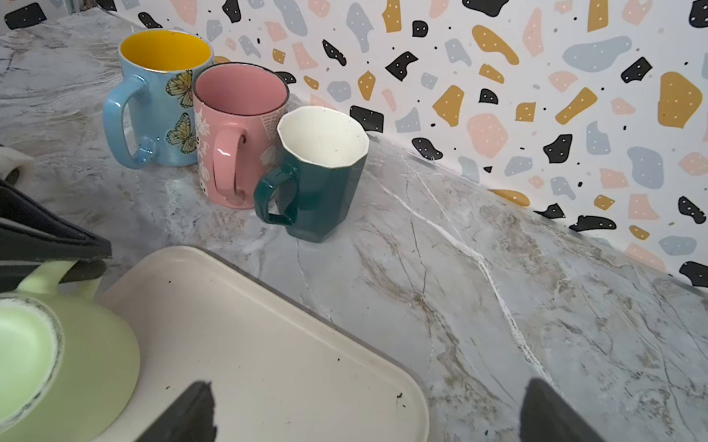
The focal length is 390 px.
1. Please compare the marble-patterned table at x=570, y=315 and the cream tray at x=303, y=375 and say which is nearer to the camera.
cream tray
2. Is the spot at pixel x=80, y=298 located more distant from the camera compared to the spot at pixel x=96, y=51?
Nope
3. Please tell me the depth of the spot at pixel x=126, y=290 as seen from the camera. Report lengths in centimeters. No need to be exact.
33
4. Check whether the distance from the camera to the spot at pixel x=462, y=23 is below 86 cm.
Yep
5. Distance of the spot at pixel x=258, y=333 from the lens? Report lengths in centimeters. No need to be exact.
34
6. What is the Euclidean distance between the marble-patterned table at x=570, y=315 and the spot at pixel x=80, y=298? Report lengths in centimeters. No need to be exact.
44
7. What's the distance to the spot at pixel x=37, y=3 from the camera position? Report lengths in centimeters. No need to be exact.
61
